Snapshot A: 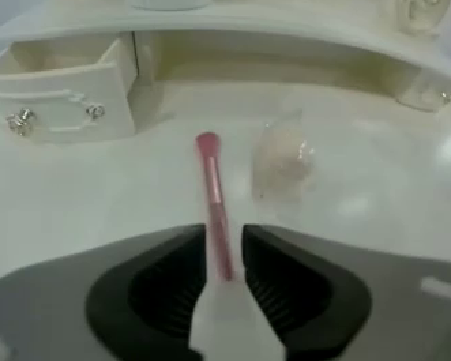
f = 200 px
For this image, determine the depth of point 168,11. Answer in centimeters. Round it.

14cm.

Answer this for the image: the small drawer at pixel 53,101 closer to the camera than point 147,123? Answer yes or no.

Yes.

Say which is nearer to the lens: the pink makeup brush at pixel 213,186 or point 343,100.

The pink makeup brush at pixel 213,186.

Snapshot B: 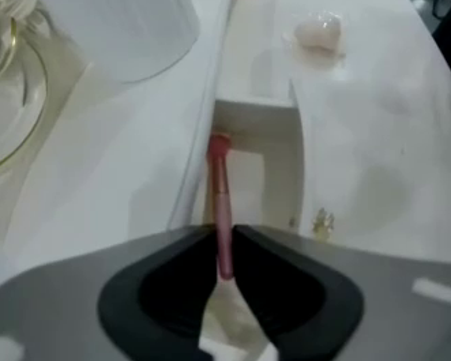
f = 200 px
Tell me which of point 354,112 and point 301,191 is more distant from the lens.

Point 354,112.

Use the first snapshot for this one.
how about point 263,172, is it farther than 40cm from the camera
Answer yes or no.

No.

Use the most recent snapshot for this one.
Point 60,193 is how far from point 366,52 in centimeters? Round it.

34cm.

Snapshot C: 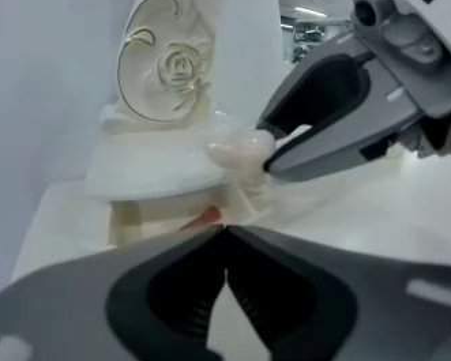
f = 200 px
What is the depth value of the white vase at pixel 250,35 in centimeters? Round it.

18cm.

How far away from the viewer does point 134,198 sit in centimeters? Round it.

19cm.

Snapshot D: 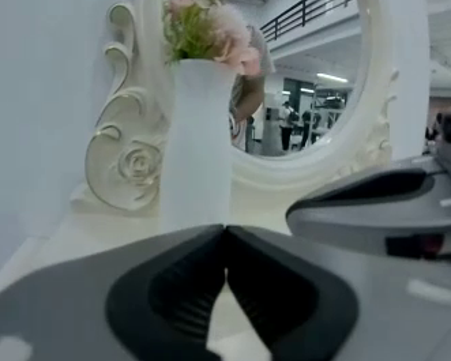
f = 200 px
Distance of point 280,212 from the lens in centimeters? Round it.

40cm.

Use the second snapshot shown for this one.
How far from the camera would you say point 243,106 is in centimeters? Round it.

13cm.

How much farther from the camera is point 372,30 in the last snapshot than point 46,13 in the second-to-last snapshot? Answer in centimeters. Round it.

18cm.

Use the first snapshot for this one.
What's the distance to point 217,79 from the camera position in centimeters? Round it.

23cm.

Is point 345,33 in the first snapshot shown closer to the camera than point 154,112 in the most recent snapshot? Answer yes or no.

Yes.

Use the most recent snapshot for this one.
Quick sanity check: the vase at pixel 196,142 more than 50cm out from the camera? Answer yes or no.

No.

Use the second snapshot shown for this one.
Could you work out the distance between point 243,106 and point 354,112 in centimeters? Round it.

13cm.

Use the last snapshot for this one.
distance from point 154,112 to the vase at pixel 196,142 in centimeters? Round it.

11cm.

